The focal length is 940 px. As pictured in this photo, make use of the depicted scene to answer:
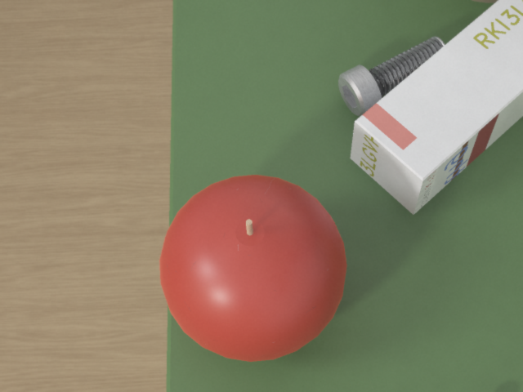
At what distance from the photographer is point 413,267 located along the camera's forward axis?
1.489 ft

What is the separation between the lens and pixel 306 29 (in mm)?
517

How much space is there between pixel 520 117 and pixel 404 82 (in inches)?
2.86

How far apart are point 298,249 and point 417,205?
9.8cm

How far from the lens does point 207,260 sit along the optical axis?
38.1 cm

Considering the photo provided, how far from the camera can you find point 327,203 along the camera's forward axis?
18.51 inches

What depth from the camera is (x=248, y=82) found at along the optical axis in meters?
0.50

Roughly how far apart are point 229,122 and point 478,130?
0.13 meters

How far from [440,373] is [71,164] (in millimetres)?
894

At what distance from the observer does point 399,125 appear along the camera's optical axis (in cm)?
44.5

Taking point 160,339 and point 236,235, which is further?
point 160,339

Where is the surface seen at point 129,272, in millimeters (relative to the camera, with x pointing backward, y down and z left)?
(-1180, 96, 166)

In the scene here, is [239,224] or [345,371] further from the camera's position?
[345,371]

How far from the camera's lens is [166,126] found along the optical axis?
1273mm

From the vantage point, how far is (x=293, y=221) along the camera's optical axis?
387mm

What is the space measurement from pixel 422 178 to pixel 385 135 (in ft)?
0.09

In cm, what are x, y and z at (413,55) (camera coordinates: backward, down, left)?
(-48.6, -7.3, -7.9)

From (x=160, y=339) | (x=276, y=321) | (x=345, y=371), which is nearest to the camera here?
(x=276, y=321)

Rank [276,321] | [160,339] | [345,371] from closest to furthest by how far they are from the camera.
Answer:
[276,321]
[345,371]
[160,339]

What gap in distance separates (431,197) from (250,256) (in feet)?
0.42

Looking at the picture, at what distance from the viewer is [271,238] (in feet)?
1.25

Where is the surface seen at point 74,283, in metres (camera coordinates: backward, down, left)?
(-1.175, 0.110, 0.233)

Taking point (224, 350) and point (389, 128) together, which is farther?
point (389, 128)
